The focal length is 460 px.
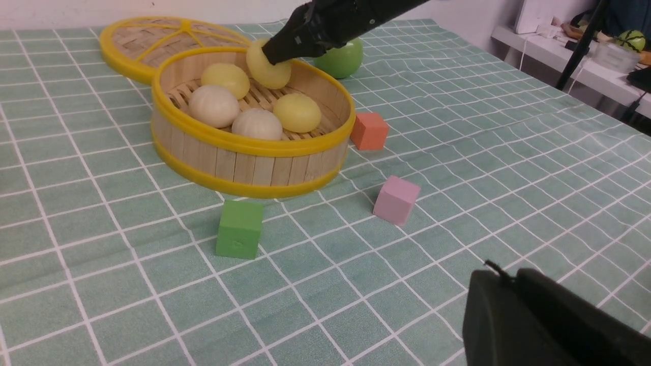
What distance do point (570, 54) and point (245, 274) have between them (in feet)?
4.206

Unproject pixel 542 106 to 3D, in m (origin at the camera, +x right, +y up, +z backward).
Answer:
(0.398, 0.153, -0.856)

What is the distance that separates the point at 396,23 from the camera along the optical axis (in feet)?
3.595

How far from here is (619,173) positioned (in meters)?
0.695

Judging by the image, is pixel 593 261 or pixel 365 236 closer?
pixel 365 236

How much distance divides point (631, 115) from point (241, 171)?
3.592ft

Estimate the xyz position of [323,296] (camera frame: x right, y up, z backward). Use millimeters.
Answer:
(-3, -89, -378)

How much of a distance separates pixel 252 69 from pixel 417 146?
9.39 inches

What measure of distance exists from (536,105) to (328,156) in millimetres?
553

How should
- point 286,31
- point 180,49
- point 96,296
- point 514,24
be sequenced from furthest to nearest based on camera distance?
point 514,24
point 180,49
point 286,31
point 96,296

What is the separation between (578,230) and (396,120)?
275mm

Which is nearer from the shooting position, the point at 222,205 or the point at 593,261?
the point at 222,205

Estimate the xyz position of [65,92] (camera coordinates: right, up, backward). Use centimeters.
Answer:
(-30.2, 11.1, -53.1)

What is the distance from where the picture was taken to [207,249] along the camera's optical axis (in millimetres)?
391

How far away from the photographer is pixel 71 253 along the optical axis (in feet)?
1.173

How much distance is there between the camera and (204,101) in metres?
0.477

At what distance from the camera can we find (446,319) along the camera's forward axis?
387mm

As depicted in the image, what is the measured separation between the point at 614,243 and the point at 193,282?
1.552 feet

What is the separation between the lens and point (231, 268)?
381 mm

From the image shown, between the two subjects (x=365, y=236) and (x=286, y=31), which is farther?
(x=286, y=31)

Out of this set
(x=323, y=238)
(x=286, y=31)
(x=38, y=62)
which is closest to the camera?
(x=323, y=238)

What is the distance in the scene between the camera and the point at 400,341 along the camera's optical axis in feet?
1.176

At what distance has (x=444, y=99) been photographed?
0.775 meters
